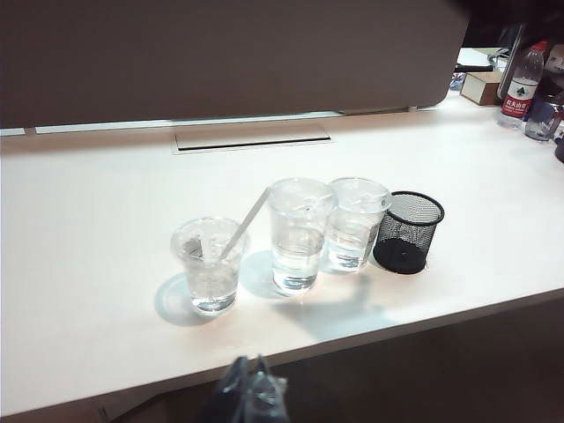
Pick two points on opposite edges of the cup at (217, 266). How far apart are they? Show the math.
Actual span ~ 12.3 cm
Opposite edges: (201, 218), (231, 304)
Span in the image = sqrt((231 - 201)**2 + (304 - 218)**2) = 91 px
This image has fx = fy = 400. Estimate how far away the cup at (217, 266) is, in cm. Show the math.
Distance = focal length * actual span / span in the image = 400 * 12.3 / 91 = 54.1 cm
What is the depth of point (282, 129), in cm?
104.9
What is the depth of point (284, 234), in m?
0.510
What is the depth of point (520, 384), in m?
1.273
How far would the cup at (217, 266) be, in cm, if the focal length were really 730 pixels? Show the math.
Distance = focal length * actual span / span in the image = 730 * 12.3 / 91 = 98.7 cm
